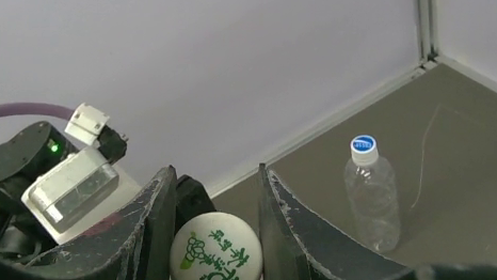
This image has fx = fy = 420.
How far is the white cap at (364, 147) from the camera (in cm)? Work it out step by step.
True size ~ 3.8 cm
Opposite edges: (364, 135), (364, 166)
Size in pixels = 166 - 135 = 31 px
Distance = focal length * true size / size in pixels = 420 * 3.8 / 31 = 51.5 cm
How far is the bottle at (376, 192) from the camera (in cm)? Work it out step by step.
True size ~ 6.0 cm
Opposite edges: (349, 197), (395, 190)
Size in pixels = sqrt((395 - 349)**2 + (197 - 190)**2) = 47 px
Distance = focal length * true size / size in pixels = 420 * 6.0 / 47 = 53.6 cm
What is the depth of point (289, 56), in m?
0.802
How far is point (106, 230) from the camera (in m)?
0.090
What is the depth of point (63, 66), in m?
0.651
